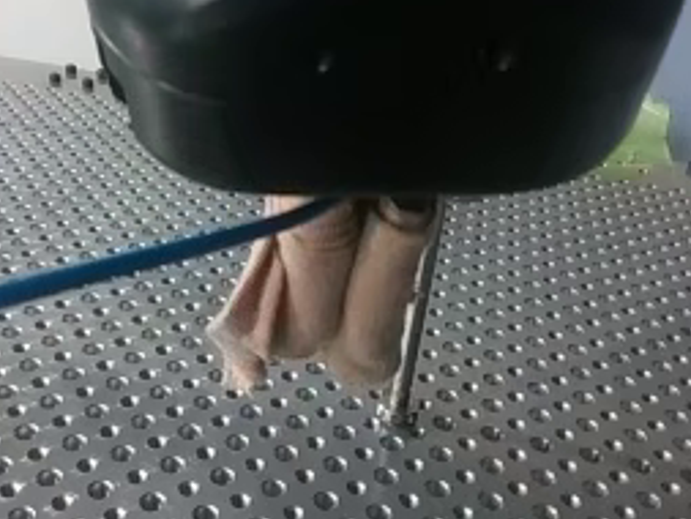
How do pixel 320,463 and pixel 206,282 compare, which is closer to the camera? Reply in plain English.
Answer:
Of pixel 320,463 and pixel 206,282, the shallower in depth is pixel 320,463.
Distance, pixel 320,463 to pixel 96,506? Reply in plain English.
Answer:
As the crow flies, pixel 320,463 to pixel 96,506 is 3.4 inches.
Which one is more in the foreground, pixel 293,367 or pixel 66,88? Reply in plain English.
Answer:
For pixel 293,367 versus pixel 66,88, closer to the camera is pixel 293,367.
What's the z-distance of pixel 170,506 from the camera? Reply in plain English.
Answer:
The estimated depth of pixel 170,506 from the camera is 11.6 inches.
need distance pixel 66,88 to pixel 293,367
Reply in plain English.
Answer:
Pixel 66,88 and pixel 293,367 sit about 16.7 inches from each other.
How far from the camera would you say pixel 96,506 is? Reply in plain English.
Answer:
Pixel 96,506 lies at roughly 11.5 inches from the camera.
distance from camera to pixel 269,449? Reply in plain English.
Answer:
Pixel 269,449 has a depth from the camera of 13.0 inches.
